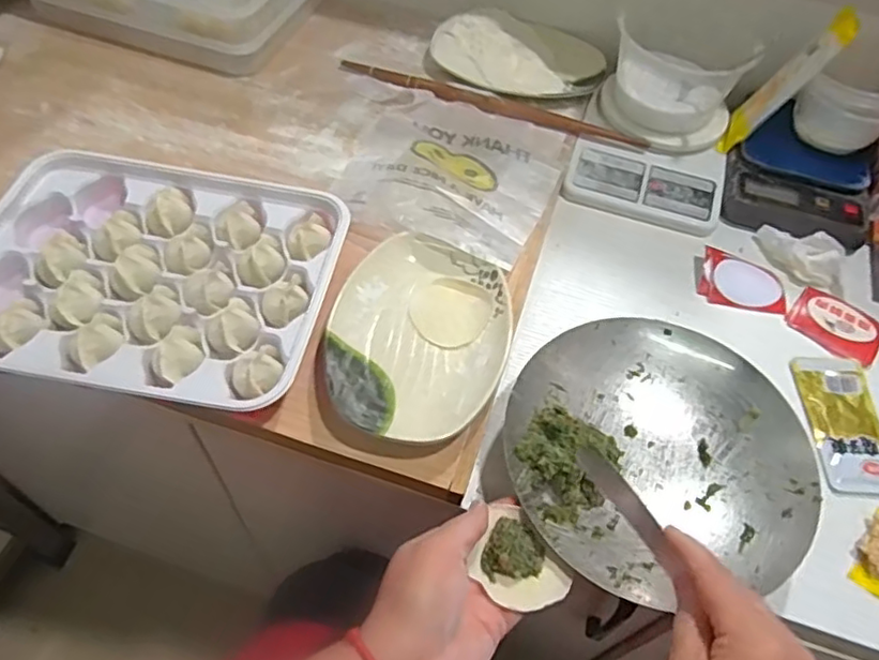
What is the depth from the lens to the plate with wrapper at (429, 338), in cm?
51.5
